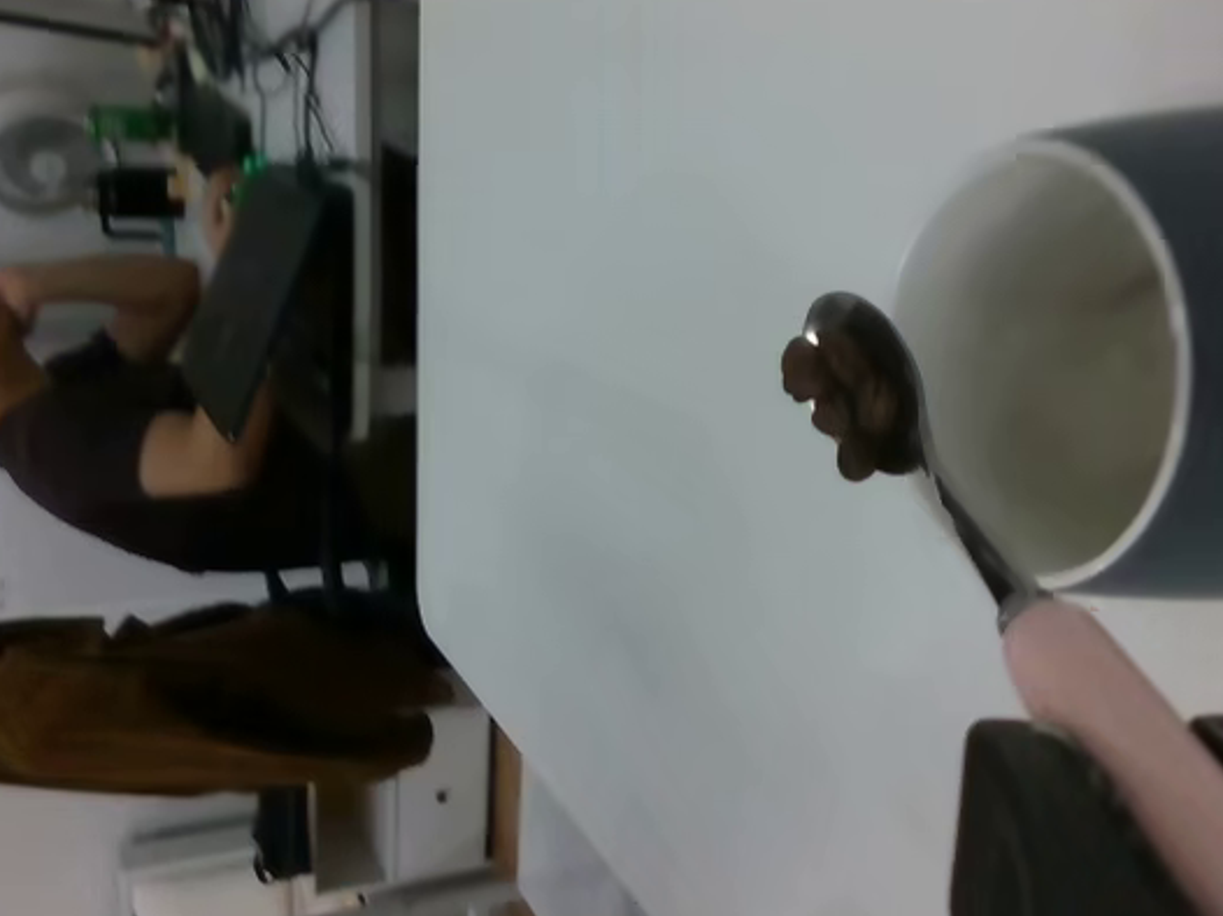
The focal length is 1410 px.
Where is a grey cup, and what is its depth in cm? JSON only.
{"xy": [1126, 342], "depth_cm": 26.6}
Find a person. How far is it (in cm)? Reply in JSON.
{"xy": [84, 428], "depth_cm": 185.0}
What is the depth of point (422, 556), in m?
0.900
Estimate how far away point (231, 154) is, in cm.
170.9
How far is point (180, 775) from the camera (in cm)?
182.1
